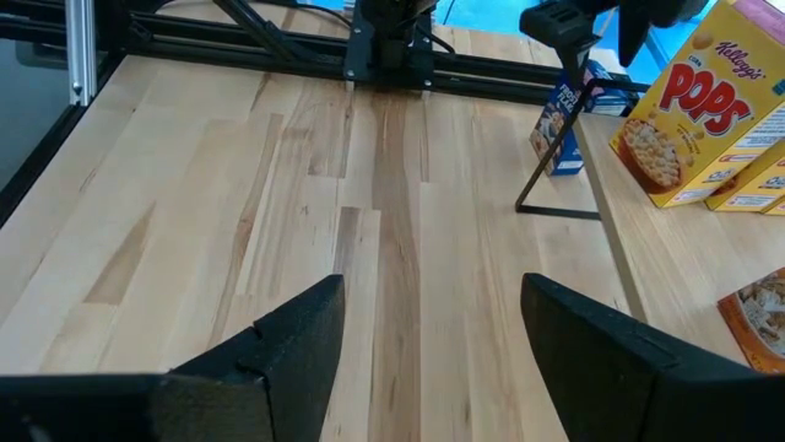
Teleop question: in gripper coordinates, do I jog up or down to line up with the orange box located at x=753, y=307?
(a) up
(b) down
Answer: b
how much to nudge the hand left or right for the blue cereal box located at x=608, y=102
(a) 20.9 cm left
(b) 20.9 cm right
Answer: b
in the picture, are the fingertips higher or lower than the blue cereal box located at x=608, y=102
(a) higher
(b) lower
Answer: b
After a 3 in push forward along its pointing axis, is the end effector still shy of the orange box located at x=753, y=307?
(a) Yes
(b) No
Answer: a
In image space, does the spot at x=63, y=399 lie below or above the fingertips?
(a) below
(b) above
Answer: a
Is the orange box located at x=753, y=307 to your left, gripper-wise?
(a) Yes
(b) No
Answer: b
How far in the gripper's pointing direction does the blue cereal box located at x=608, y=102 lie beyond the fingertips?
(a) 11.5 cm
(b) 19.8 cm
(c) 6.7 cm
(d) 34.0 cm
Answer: d
